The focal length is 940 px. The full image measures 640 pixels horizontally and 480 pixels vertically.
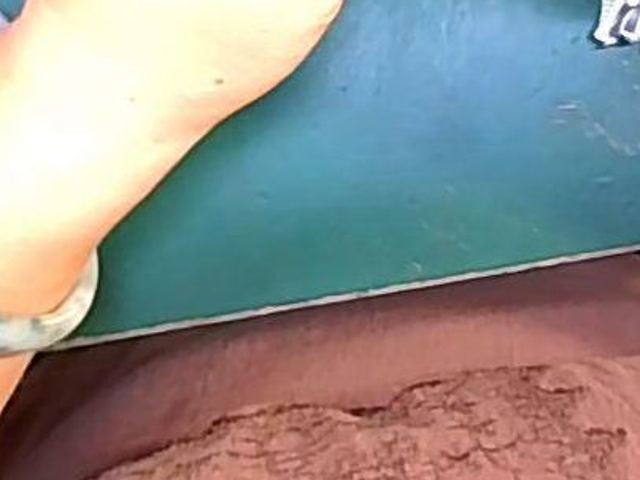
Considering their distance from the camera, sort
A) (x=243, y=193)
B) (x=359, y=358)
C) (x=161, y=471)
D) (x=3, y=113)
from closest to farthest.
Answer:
(x=3, y=113)
(x=161, y=471)
(x=243, y=193)
(x=359, y=358)

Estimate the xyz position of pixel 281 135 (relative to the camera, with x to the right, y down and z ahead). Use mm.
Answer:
(-11, -30, 268)

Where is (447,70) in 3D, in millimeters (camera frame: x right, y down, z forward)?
(37, -49, 266)

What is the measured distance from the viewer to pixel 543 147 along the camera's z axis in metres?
0.27

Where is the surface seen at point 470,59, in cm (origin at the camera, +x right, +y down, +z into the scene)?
(4.4, -5.2, 26.6)

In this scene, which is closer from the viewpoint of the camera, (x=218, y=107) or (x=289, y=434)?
(x=218, y=107)

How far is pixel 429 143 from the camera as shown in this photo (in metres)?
0.27

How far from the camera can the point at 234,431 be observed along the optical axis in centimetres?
24.0

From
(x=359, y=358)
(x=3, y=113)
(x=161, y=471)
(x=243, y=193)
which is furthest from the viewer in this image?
(x=359, y=358)

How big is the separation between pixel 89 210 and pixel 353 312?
123mm

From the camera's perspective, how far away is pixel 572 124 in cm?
26.8

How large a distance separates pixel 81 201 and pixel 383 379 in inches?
4.70

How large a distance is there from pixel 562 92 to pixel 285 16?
11.0 cm

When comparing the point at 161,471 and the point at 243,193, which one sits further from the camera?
the point at 243,193

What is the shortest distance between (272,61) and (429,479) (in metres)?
0.10

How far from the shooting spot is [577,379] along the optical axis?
23.6 cm

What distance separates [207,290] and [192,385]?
1.98 inches

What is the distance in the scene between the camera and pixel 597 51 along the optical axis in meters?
0.27

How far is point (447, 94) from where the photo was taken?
0.27 meters

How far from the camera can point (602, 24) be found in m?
0.26

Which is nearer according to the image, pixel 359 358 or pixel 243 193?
pixel 243 193

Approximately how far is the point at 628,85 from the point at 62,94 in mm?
160

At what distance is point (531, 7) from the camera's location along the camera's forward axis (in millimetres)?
264
